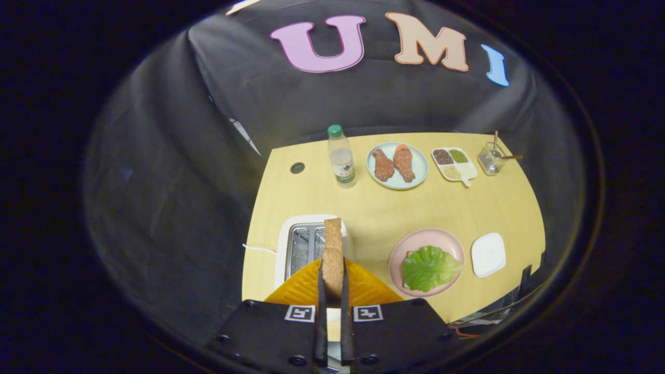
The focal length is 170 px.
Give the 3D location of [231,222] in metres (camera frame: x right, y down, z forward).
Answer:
(-0.484, 0.149, 0.666)

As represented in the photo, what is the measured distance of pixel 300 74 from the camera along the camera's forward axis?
0.487 meters

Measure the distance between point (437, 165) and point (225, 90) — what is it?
94.0 cm

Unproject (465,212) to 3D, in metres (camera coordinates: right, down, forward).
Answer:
(0.392, 0.065, 0.414)

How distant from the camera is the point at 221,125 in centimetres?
60.8

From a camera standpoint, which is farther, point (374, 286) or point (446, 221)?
point (446, 221)

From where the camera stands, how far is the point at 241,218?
0.730 metres

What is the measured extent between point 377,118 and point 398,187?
0.424 m

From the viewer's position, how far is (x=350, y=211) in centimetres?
48.7

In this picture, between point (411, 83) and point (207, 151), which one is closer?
point (411, 83)

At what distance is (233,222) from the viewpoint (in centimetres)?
67.2

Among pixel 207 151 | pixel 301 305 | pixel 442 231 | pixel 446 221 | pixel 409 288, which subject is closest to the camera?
pixel 301 305

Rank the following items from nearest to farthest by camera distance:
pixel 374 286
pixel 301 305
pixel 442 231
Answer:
1. pixel 301 305
2. pixel 374 286
3. pixel 442 231

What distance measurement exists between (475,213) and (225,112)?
44.09 inches

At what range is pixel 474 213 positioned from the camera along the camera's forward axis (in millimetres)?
403

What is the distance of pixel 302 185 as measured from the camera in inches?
22.47

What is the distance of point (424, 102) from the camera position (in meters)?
0.579

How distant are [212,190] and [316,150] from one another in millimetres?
487

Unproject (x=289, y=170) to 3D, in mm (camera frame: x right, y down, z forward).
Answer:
(-181, -100, 622)

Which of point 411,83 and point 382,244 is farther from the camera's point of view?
point 411,83

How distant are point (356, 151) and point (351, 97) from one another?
10.72 inches

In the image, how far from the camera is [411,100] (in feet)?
1.902

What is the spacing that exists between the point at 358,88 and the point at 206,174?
737 mm
